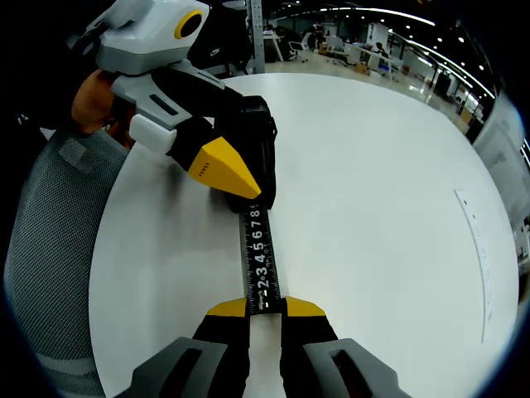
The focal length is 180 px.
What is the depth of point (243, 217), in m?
0.145
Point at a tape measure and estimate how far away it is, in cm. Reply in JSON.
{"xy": [263, 298], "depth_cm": 10.7}
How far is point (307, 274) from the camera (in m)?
0.135
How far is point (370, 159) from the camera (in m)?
0.198
